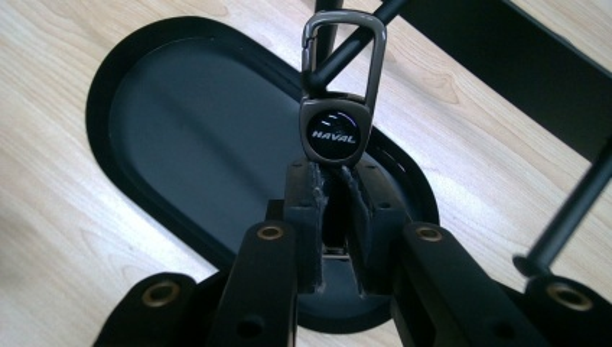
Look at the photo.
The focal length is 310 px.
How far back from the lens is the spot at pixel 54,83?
26.9 cm

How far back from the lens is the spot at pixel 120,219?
25.8 cm

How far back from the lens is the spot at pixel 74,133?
26.5 cm

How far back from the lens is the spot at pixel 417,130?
27.5 cm

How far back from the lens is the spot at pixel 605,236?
27.0 cm

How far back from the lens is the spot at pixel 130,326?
5.0 cm

